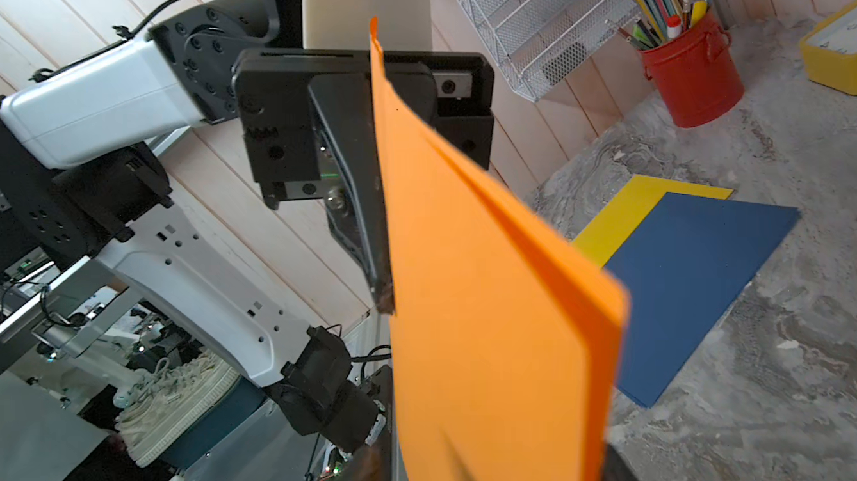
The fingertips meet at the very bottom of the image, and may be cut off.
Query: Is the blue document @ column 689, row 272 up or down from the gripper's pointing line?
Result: In the tool frame, the vertical direction toward the blue document @ column 689, row 272 is down.
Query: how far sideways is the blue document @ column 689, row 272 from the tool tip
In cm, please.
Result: With respect to the gripper tips, the lateral displacement of the blue document @ column 689, row 272 is 18.7 centimeters to the right.
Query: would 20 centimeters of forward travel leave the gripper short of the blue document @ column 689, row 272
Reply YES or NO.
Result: YES
